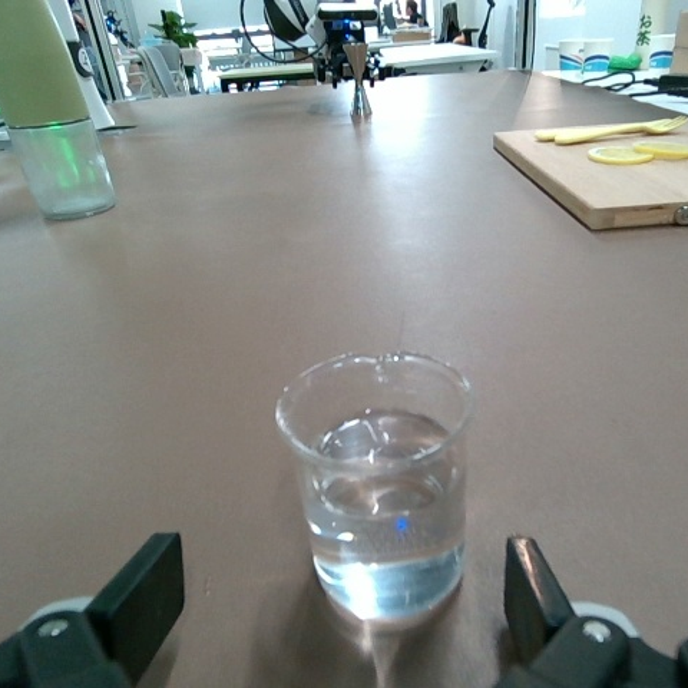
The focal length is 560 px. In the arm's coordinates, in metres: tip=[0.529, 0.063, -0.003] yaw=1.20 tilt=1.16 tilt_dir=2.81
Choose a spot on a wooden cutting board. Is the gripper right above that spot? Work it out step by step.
Wooden cutting board: pixel (670, 179)
Going straight down, the gripper lands at: (352, 563)
Error right in the image ~ 0.244 m
Error up in the image ~ 0.337 m
Image right, in the arm's axes = (cos(yaw), sin(yaw)) = (cos(1.20), sin(1.20)) = (0.362, 0.932)
Image up, in the arm's axes = (-sin(yaw), cos(yaw)) = (-0.932, 0.362)
Move = error right * image right + error up * image up = 0.244 * (0.362, 0.932) + 0.337 * (-0.932, 0.362) = (-0.226, 0.349) m
Target = tip + move = (0.529, 0.063) + (-0.226, 0.349) = (0.303, 0.412) m
Distance to move = sqrt((-0.226)**2 + 0.349**2) = 0.416 m
Lined up (within 0.02 m)? 0.416 >= 0.02, so no
